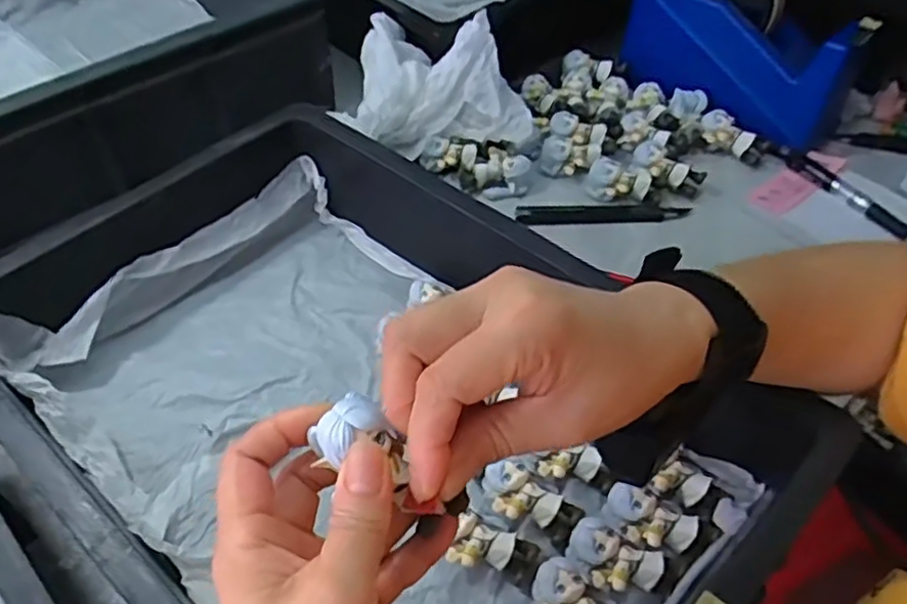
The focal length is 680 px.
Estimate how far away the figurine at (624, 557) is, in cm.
37.8
